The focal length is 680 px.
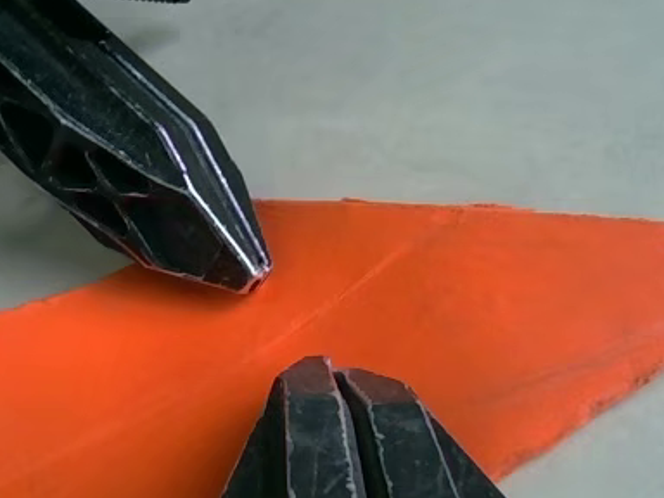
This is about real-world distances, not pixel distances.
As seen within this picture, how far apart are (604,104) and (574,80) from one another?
1.1 centimetres

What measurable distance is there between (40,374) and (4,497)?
23 millimetres

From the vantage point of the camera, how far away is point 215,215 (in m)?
0.123

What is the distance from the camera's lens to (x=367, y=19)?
195mm

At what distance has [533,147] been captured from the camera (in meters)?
0.148

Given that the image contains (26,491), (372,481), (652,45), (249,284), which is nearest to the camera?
(372,481)

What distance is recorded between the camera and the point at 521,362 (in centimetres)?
10.9

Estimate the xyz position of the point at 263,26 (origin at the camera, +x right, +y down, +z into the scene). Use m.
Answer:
(-0.020, -0.064, 0.200)

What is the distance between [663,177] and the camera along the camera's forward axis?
13.7cm

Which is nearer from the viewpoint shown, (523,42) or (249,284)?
(249,284)

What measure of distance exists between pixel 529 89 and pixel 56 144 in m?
0.106

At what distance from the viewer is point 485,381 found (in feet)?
0.349

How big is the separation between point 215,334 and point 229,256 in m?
0.015

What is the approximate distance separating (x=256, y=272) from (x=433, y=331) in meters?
0.034

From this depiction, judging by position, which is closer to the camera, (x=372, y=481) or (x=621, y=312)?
(x=372, y=481)

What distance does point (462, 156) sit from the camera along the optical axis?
150mm

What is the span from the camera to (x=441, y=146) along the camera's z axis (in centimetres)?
15.3

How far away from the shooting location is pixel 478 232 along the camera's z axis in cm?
13.0

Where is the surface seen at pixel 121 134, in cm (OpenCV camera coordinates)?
(-3.7, -2.0, 12.0)

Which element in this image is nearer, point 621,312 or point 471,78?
point 621,312

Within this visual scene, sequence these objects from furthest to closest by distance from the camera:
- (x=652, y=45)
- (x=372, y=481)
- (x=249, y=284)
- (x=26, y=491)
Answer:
(x=652, y=45)
(x=249, y=284)
(x=26, y=491)
(x=372, y=481)

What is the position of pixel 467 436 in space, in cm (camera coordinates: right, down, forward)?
(2.0, 2.8, 10.1)

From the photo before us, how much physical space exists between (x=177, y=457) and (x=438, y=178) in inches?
3.11
